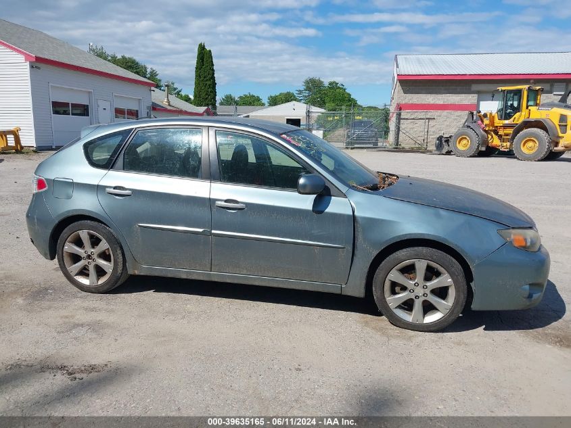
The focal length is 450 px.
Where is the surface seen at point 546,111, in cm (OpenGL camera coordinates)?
(1094, 431, -1901)

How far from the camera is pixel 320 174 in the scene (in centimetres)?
383

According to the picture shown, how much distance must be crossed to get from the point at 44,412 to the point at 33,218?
2.35 meters

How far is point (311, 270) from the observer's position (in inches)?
149

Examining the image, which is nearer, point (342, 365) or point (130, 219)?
point (342, 365)

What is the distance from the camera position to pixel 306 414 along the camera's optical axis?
2.66 m

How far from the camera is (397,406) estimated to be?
8.99 feet

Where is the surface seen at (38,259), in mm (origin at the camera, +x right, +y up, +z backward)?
(-2931, -539, -5381)

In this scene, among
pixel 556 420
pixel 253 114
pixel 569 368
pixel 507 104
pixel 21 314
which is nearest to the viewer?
pixel 556 420

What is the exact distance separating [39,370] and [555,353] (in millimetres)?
3692

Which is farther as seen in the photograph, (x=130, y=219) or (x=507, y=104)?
(x=507, y=104)

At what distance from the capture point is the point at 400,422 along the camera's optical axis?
259 cm

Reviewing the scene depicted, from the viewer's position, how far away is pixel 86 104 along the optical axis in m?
22.7

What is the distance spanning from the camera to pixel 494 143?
20.5m

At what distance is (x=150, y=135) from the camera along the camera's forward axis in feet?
14.0

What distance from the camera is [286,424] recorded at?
2.57 meters

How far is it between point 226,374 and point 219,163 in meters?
1.83

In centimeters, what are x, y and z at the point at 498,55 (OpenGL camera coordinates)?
(1566, 1161, -3323)

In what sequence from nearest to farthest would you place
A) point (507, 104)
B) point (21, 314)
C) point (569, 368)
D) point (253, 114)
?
point (569, 368) → point (21, 314) → point (507, 104) → point (253, 114)

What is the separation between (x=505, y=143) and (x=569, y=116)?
8.48 ft

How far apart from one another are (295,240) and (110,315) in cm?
176

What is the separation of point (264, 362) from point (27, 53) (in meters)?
20.1
